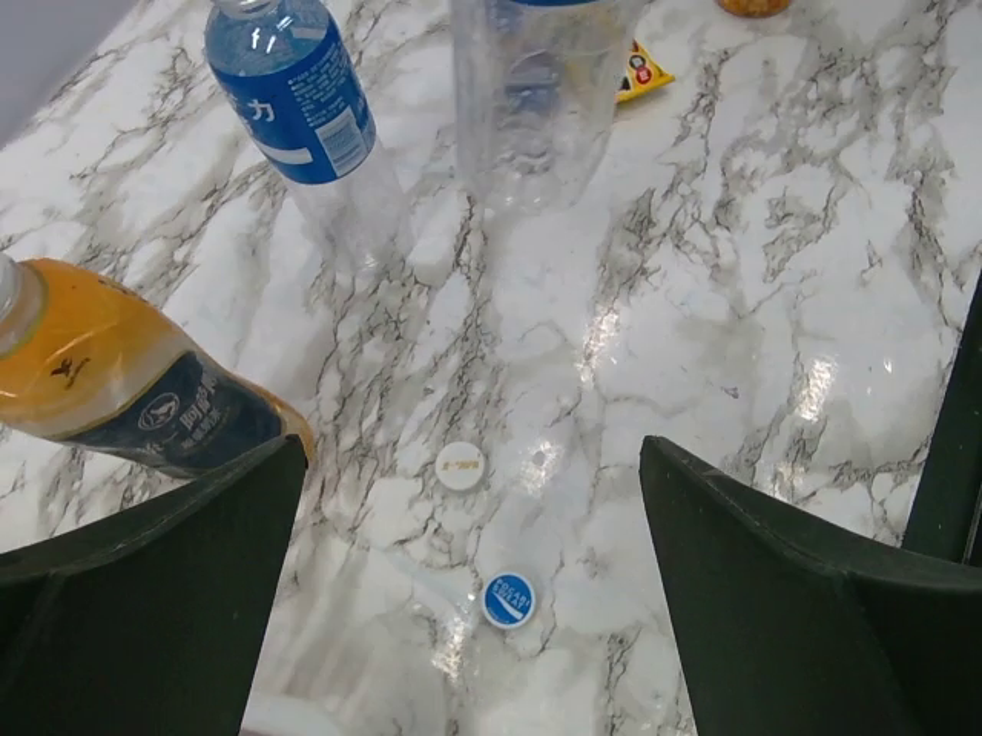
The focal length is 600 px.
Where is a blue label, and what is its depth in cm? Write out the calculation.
Pixel: (304, 114)
Edge pixels: (250, 133), (359, 88)
Size in pixels = √((359 − 250)² + (133 − 88)²) = 118 px
Physical size ≈ 5.8 cm
Depth = focal length × physical size ÷ size in pixels = 600 × 5.8 ÷ 118 = 29.5 cm
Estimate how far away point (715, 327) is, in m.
0.37
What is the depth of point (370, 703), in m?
0.31
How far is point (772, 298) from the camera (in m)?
0.38
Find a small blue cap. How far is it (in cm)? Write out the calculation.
Pixel: (510, 597)
Edge pixels: (508, 572), (508, 627)
Size in pixels = 627 − 572 = 55 px
Physical size ≈ 2.7 cm
Depth = focal length × physical size ÷ size in pixels = 600 × 2.7 ÷ 55 = 29.5 cm
